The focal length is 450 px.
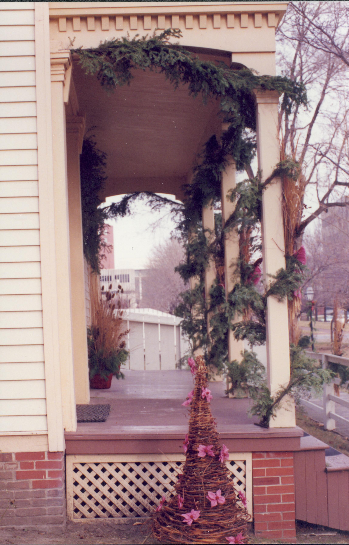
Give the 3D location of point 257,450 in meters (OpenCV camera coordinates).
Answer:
(0.55, 1.18, 2.95)

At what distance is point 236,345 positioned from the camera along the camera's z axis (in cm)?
421

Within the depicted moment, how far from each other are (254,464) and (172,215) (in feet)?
14.5

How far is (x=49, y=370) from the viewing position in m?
2.74

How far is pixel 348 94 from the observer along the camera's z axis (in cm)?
1095

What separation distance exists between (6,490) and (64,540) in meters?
0.47

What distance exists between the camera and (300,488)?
3.14 m

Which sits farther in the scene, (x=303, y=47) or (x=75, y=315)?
(x=303, y=47)

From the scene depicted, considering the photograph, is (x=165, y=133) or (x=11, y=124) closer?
(x=11, y=124)

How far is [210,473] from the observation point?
2359 millimetres

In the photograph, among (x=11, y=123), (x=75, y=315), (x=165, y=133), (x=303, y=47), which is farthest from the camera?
(x=303, y=47)

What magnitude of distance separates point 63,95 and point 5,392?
195 centimetres

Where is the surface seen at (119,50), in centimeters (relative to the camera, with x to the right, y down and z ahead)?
(-36, -143, 288)

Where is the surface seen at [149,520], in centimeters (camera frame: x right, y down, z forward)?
(-17, 162, 291)

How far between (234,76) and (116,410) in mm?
2733

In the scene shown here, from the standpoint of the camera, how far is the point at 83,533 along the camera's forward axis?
278 cm

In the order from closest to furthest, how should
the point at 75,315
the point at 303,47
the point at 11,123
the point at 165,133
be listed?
the point at 11,123, the point at 75,315, the point at 165,133, the point at 303,47

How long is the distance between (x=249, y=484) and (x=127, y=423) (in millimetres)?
945

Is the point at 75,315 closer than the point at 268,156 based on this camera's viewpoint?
No

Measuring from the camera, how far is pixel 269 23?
10.0 feet

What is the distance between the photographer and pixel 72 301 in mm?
4074

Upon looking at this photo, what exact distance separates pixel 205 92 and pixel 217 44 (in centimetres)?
33

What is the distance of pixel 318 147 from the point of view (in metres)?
10.7
